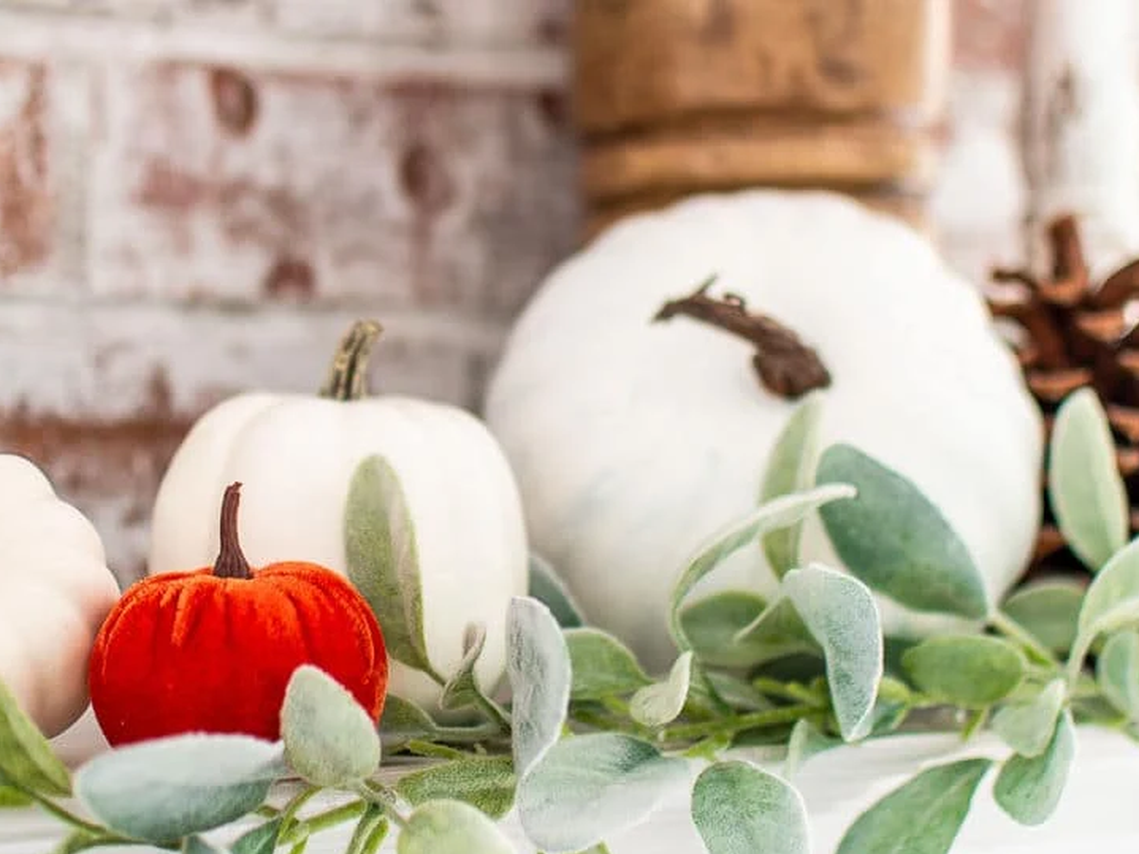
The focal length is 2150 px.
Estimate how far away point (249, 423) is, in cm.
64.0
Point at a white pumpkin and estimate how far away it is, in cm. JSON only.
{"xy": [712, 414], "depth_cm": 69.8}
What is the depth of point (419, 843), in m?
0.46
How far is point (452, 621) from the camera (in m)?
0.63
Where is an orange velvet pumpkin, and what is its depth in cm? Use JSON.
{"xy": [230, 647], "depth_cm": 52.8}
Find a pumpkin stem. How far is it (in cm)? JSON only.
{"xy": [764, 335], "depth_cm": 66.8}
